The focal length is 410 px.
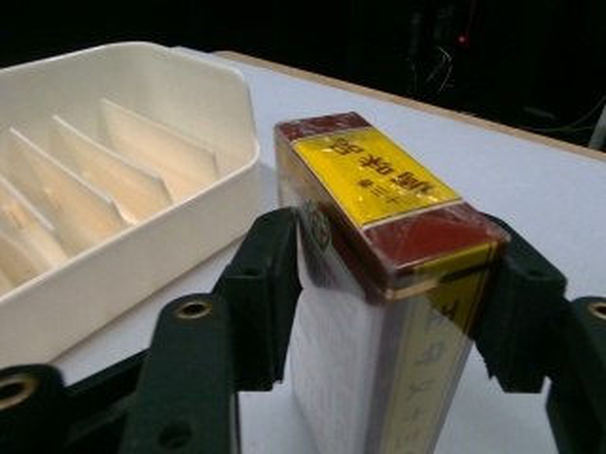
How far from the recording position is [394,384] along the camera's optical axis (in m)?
0.084

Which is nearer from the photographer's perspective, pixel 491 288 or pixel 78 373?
pixel 491 288

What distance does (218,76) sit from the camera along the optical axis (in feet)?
0.802

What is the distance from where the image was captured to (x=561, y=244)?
0.237m

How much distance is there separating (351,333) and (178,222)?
14.4 centimetres

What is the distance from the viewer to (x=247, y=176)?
0.756 ft

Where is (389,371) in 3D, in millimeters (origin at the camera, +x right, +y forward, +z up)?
(17, 81, -29)

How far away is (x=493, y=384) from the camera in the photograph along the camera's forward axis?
0.569 ft

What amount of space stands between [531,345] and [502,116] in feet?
5.686

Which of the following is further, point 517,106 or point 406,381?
point 517,106

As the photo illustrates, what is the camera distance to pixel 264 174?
32.0 cm

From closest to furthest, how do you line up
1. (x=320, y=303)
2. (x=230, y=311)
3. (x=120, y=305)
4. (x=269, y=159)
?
(x=230, y=311) → (x=320, y=303) → (x=120, y=305) → (x=269, y=159)

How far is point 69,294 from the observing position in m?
0.183

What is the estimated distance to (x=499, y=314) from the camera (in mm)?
76

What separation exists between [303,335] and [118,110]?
0.719ft

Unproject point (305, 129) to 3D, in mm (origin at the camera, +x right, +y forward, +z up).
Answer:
(1, 110, 26)

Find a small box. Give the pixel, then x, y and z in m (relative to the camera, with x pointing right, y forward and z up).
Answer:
[385,284], at (0.014, 0.068, -0.010)

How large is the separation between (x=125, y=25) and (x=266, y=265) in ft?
4.386
